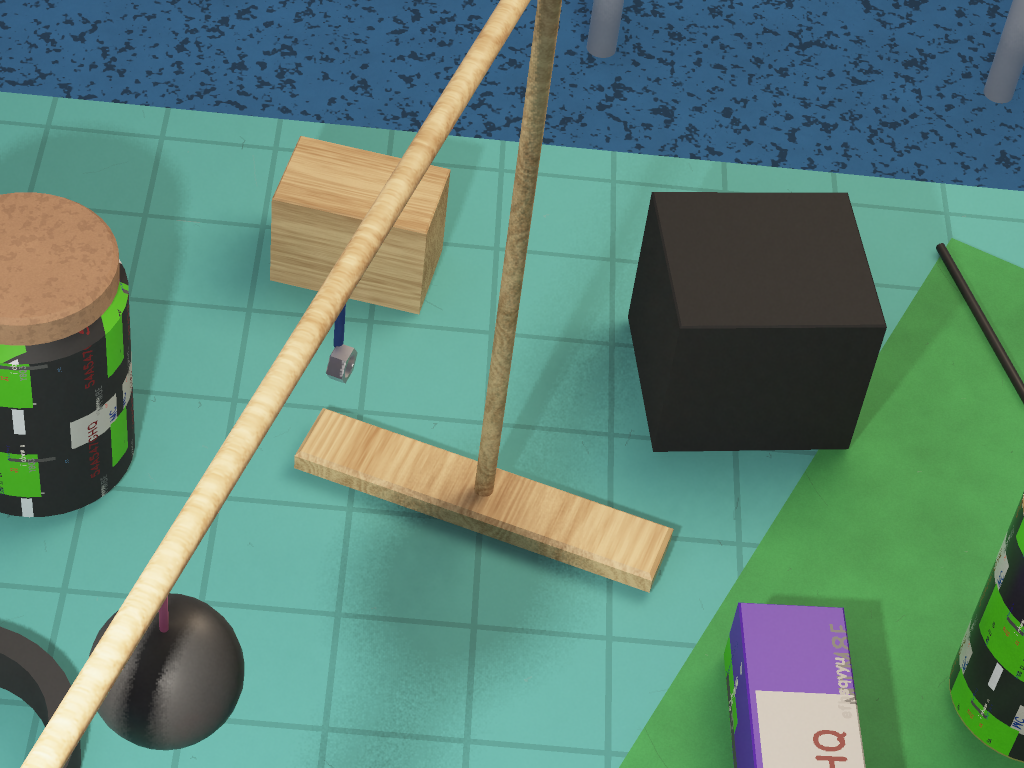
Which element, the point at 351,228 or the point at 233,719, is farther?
the point at 351,228

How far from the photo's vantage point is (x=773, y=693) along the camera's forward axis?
2.803ft

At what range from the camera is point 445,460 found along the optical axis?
952mm

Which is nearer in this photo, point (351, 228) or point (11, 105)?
point (351, 228)

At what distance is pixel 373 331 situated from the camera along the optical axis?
3.330 ft

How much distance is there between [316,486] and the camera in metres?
0.951

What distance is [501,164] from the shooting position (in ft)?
3.606

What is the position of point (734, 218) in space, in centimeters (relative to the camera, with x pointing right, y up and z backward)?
(9.6, 7.1, -96.9)

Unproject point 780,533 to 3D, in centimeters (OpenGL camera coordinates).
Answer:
(11.4, -6.4, -95.6)

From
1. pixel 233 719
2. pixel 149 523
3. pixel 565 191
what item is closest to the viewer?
pixel 233 719

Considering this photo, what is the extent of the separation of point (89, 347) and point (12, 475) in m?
0.074

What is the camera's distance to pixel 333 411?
0.967m

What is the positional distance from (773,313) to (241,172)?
0.948ft

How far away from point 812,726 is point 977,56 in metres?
1.434

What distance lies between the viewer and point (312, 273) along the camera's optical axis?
102.0cm

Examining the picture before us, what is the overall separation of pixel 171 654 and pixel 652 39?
164.4cm

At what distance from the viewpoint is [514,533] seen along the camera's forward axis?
0.931 meters

